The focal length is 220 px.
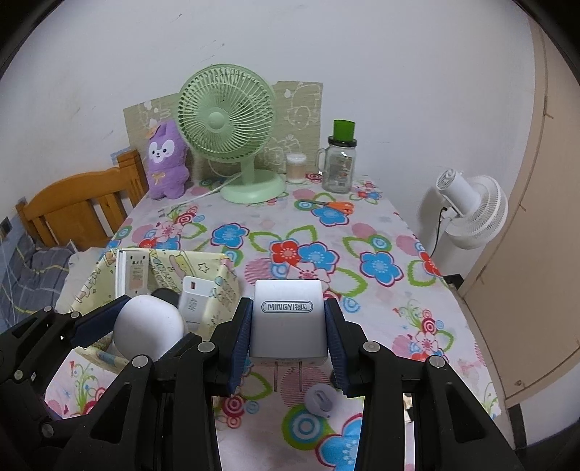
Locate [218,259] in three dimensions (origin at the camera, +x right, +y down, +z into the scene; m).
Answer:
(-0.080, 0.013, 0.248)

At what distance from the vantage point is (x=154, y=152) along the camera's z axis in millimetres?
490

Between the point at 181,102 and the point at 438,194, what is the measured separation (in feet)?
3.010

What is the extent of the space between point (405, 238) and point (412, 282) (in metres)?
0.121

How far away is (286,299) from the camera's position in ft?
0.383

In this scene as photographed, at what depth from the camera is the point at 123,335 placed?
0.340ft

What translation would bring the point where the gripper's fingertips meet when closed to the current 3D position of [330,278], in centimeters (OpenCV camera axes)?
(6.5, 1.2, 21.8)

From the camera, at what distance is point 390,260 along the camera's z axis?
1.233 ft

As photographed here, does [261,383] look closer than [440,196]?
Yes

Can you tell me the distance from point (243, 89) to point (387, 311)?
439 mm

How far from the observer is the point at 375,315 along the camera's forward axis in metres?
0.293

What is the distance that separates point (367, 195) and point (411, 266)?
0.263m

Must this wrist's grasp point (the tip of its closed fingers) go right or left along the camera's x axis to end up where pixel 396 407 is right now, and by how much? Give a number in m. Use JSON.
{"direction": "right", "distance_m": 0.030}

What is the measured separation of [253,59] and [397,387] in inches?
26.16

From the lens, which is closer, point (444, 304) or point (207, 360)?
point (207, 360)

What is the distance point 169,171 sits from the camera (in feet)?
1.678

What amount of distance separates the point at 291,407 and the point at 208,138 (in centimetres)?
46.2

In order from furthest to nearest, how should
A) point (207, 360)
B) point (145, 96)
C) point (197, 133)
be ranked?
point (145, 96) → point (197, 133) → point (207, 360)

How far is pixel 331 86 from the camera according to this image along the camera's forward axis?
48.9cm

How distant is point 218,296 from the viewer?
0.696 feet

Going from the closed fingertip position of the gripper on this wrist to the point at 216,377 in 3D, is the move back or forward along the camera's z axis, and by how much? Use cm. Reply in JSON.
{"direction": "back", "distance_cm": 6.3}

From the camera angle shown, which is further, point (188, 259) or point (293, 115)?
point (293, 115)

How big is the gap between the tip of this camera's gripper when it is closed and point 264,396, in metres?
0.159

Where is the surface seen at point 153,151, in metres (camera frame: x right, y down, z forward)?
(-0.368, -0.265, 0.490)

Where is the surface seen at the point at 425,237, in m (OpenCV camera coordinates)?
(0.625, -0.051, 0.882)

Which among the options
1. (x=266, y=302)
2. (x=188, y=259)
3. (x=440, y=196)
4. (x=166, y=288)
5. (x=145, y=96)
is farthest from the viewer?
(x=440, y=196)

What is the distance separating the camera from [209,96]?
1.066 ft
